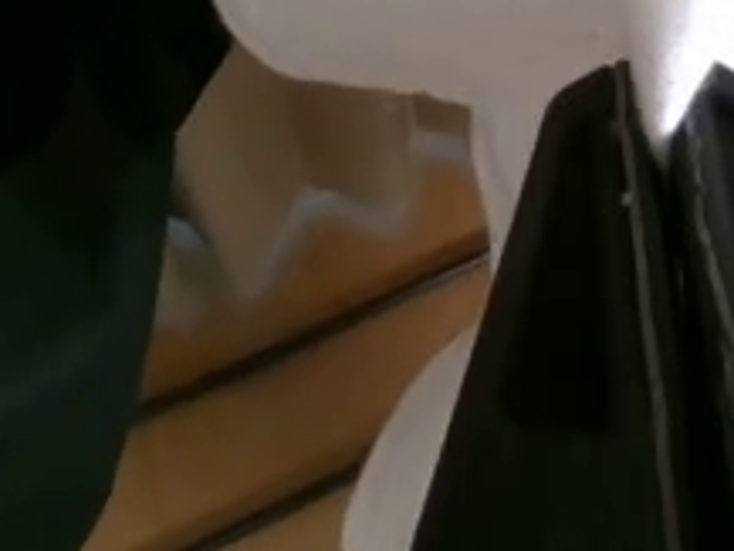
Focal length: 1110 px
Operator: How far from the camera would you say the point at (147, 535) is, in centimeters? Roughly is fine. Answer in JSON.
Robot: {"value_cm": 127}
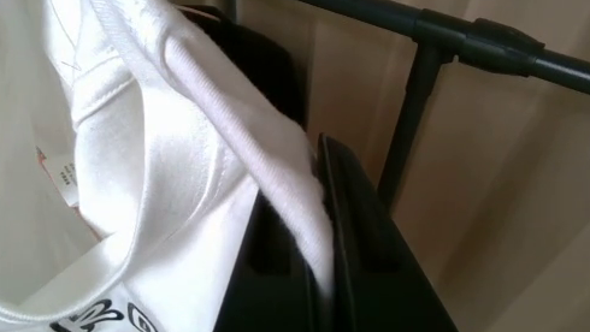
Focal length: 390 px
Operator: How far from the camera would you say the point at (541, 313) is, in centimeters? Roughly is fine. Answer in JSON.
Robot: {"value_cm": 61}
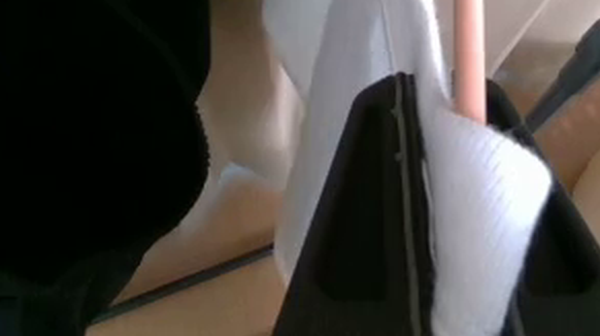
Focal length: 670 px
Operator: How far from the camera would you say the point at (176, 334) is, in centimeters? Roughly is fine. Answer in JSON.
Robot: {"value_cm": 118}
